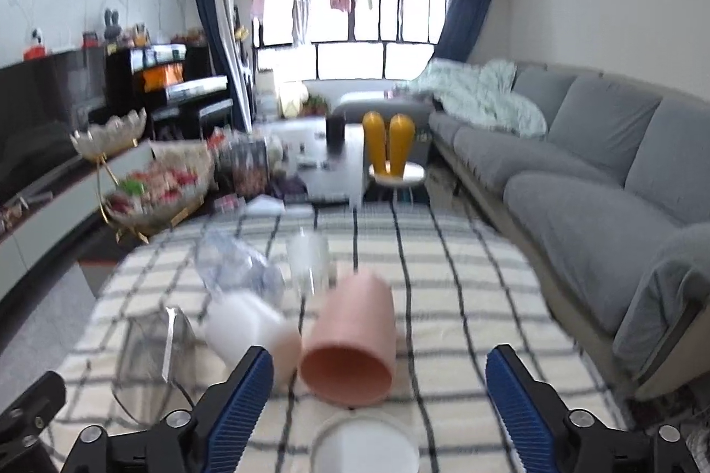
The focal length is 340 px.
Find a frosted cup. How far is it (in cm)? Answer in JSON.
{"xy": [310, 260], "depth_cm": 36.4}
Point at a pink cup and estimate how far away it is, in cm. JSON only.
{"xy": [350, 340], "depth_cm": 22.7}
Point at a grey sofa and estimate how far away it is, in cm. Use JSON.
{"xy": [621, 192], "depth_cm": 100.8}
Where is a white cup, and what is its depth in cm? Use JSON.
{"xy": [252, 329], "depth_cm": 24.5}
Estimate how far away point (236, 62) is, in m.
2.819
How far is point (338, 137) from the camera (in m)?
1.383
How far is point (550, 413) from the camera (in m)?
0.071
